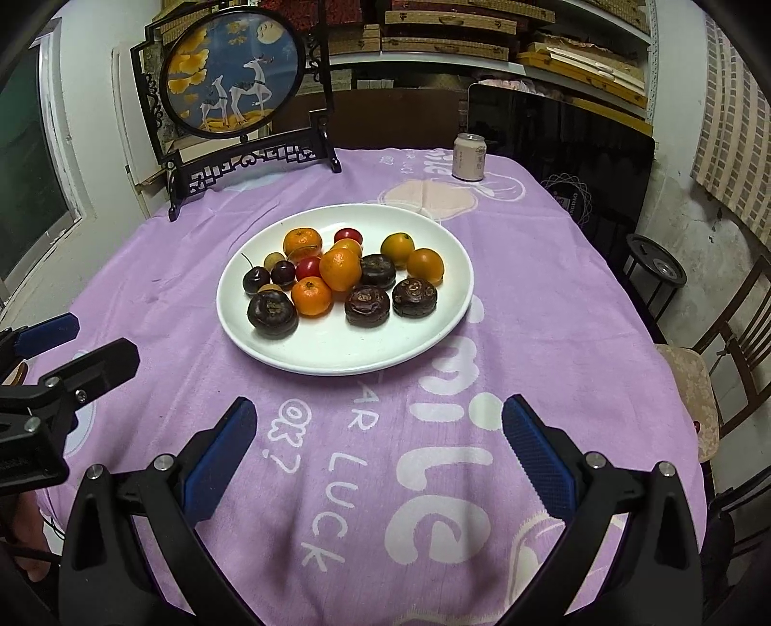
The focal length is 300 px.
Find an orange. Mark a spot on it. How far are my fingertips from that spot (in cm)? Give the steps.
Where the fingertips would meet: pixel (384, 396), depth ≈ 12.9 cm
Orange: pixel (341, 268), depth ≈ 26.7 cm
Forward = object depth − fingertip depth = 26.7 − 12.9 = 13.8 cm
Right of the fingertips ≈ -3.8 cm
Down from the fingertips ≈ -7.8 cm
Straight-line distance = √(forward² + right² + down²) = √(13.8² + (-3.8)² + (-7.8)²) = 16.3 cm
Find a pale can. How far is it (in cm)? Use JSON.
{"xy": [470, 149], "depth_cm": 47.6}
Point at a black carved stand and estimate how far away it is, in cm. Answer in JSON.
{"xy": [188, 179], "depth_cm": 50.9}
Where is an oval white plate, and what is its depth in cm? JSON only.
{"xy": [325, 346], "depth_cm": 25.0}
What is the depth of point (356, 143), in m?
1.135
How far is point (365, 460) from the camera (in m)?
0.187
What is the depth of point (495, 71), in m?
0.893
